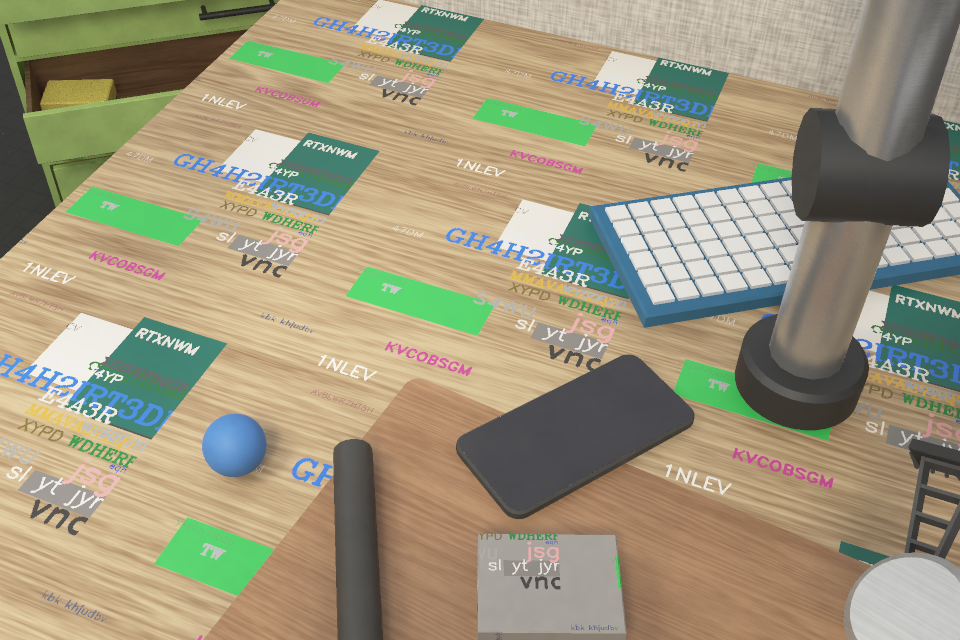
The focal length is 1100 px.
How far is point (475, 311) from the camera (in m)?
0.811
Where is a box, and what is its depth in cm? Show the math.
Location: (549, 587)
Endpoints: (477, 587), (621, 587)
Size in the image = 621 - 477 = 144 px
Actual size: about 8.0 cm
Distance from the camera = focal length * actual size / size in the image = 1100 * 8.0 / 144 = 61.1 cm
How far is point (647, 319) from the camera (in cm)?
79.4
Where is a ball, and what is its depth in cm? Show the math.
Location: (234, 445)
Endpoints: (202, 445), (266, 445)
Size in the image = 266 - 202 = 64 px
Actual size: about 3.9 cm
Distance from the camera = focal length * actual size / size in the image = 1100 * 3.9 / 64 = 67.0 cm
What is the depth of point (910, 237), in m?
0.854
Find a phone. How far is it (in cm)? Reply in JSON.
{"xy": [573, 435], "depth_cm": 71.8}
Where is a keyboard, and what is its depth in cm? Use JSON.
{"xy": [742, 249], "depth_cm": 84.0}
